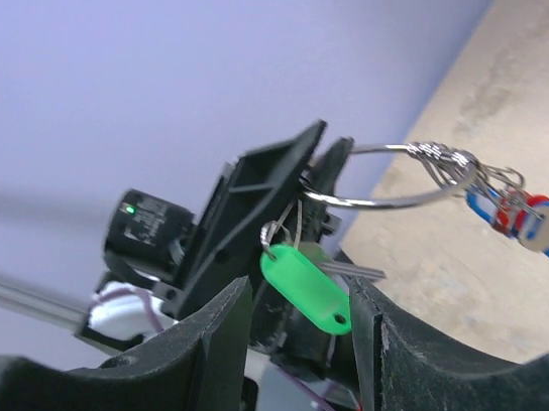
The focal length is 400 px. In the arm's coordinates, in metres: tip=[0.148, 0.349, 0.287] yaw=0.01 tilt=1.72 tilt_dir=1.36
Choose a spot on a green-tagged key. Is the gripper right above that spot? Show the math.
Green-tagged key: at (304, 290)
Where the gripper would land: right of the image
Offset right in the image: about -0.007 m
Offset up in the image: about 0.009 m
Image right, in the arm's axes = (cos(yaw), sin(yaw)) = (cos(0.01), sin(0.01)) = (1.000, 0.010)
Image up, in the arm's axes = (-sin(yaw), cos(yaw)) = (-0.010, 1.000)
Move = offset right * image right + offset up * image up = -0.007 * (1.000, 0.010) + 0.009 * (-0.010, 1.000) = (-0.007, 0.009) m
New position = tip + move = (0.148, 0.349) + (-0.007, 0.009) = (0.141, 0.358) m
Length of the move = sqrt((-0.007)^2 + 0.009^2) = 0.011 m
Lined up (within 0.02 m)? 0.011 < 0.02, so yes
